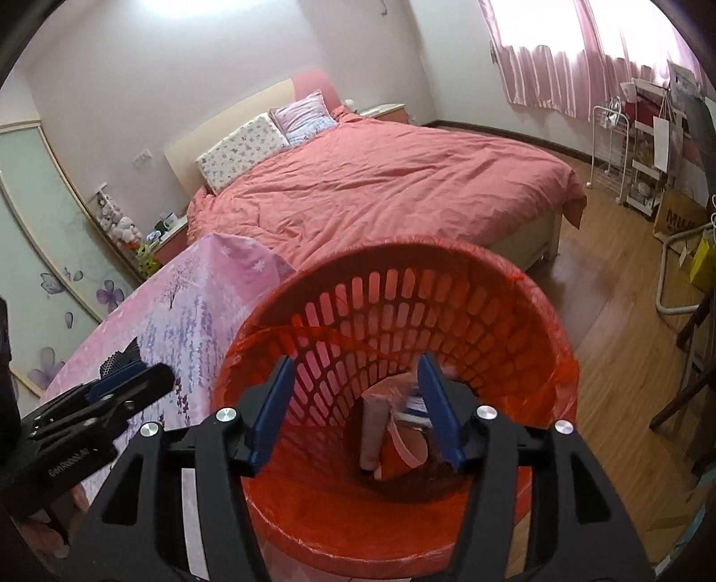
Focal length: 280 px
the spot at pixel (x=594, y=314) depth estimate (inches): 29
extra depth of the spot at pixel (x=440, y=93) over the spot at pixel (x=303, y=245) (inches): 55
the spot at pixel (x=515, y=285) z distance from camera (inches): 7
the spot at pixel (x=175, y=120) / the spot at pixel (x=515, y=285) distance (inches): 93
the spot at pixel (x=411, y=181) observed depth (inches): 33
straight-line distance the spot at pixel (x=303, y=245) to the spot at pixel (x=440, y=93) (inches): 100
